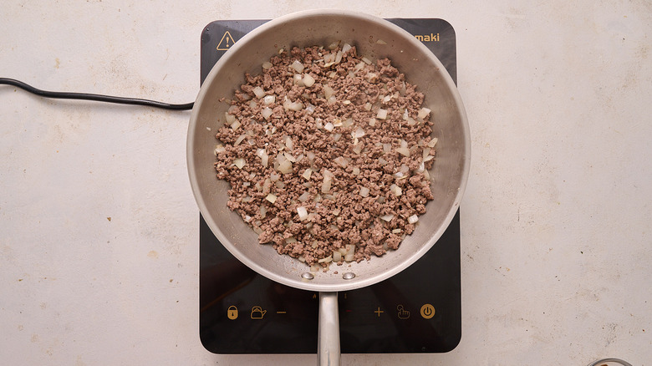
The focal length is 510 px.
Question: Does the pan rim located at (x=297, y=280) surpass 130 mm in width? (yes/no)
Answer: Yes.

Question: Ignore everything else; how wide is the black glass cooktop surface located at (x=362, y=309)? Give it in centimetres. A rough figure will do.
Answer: Approximately 29 cm.

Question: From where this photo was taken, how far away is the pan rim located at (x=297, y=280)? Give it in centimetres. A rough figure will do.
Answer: 51 cm from the camera.

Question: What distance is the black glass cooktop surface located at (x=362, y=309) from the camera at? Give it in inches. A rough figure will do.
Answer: About 23 in.

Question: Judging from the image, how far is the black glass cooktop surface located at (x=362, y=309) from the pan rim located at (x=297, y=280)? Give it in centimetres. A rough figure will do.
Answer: The distance is about 11 cm.

